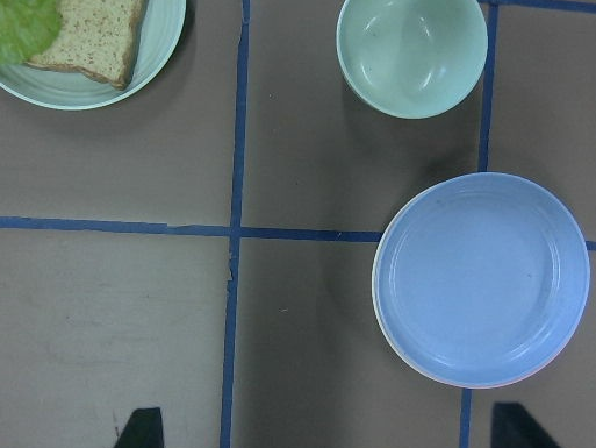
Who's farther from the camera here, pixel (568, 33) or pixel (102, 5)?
pixel (568, 33)
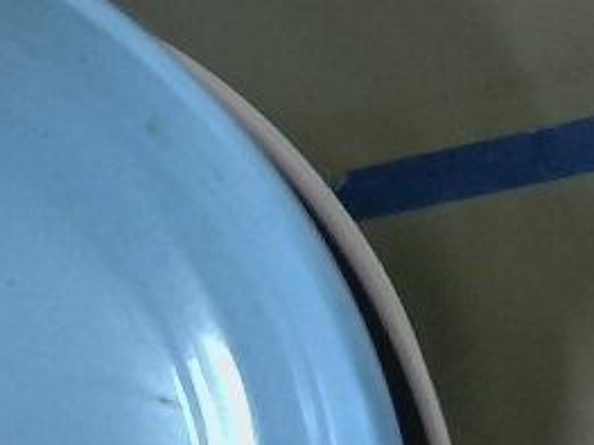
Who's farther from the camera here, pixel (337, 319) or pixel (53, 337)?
pixel (53, 337)
